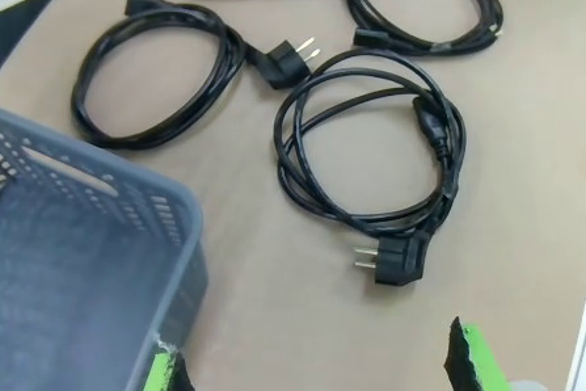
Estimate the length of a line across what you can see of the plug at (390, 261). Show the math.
Real size ≈ 5.3 cm
Endpoints: (357, 266), (424, 256)
Size in the image = √((424 - 357)² + (266 - 256)²) = 68 px
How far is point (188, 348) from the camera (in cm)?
32.8
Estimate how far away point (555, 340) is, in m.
0.359
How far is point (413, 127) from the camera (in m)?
0.409
